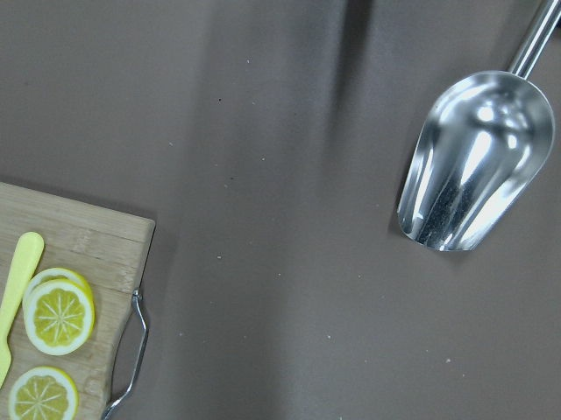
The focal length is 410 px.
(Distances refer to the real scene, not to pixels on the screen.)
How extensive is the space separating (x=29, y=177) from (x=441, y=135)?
36.7 cm

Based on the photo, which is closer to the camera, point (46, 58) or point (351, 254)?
point (351, 254)

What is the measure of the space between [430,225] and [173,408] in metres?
0.273

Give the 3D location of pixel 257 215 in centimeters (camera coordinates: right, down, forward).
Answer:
(-2.2, 0.6, 36.3)

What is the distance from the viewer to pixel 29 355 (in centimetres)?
34.5

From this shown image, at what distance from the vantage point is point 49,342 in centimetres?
33.0

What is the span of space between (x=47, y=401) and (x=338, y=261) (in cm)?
27.3

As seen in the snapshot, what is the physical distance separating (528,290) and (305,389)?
0.211 metres

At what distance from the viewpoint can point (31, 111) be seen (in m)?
0.379

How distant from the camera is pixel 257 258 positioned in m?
0.361

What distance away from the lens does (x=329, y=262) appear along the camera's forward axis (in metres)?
0.358

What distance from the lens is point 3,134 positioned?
0.378m

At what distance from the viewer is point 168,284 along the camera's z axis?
0.362m

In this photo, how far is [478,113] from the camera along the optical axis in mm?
329

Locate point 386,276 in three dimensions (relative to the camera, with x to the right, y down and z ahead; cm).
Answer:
(9.2, 5.9, 35.5)

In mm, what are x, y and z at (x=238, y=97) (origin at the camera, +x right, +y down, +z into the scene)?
(-39, -102, 371)

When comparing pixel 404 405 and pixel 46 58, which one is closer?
pixel 404 405

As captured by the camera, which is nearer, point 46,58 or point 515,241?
point 515,241

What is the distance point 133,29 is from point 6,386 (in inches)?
13.27

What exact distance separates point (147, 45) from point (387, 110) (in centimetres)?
22.9

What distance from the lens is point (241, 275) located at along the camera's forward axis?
360 millimetres
